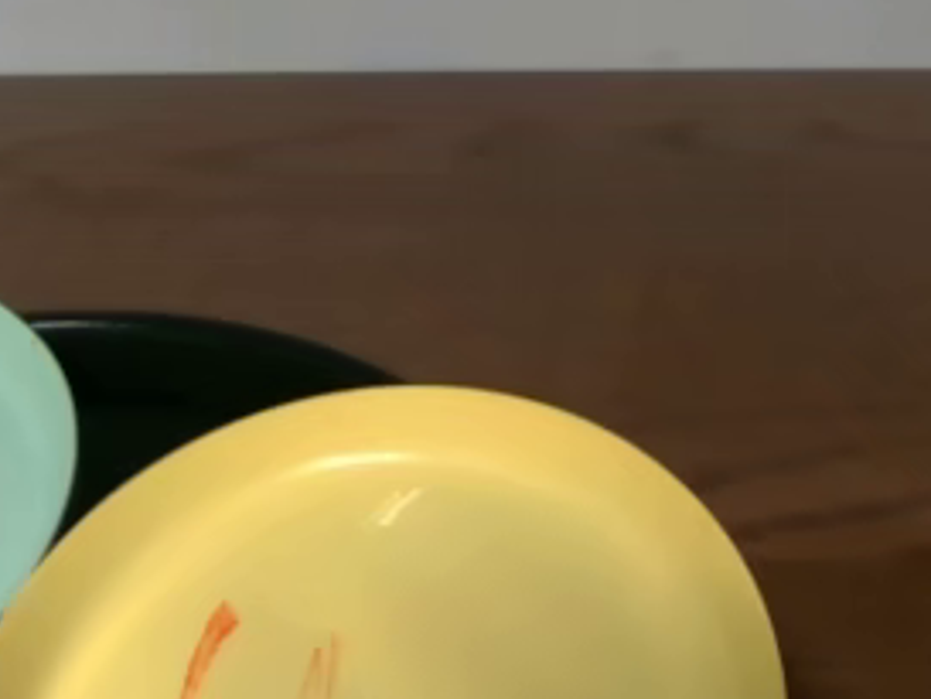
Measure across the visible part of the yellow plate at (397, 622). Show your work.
Physical size ≈ 17.5 cm
Edges: (5, 613), (765, 613)
Size in pixels = 765 - 5 = 760 px
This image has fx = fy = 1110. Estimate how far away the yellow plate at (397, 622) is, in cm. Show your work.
Distance from the camera = focal length × physical size / size in pixels = 1110 × 17.5 / 760 = 25.6 cm
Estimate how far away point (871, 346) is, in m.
0.393
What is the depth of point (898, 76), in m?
0.591
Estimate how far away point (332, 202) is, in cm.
49.3
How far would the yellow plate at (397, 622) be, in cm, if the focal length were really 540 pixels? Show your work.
Distance from the camera = focal length × physical size / size in pixels = 540 × 17.5 / 760 = 12.4 cm
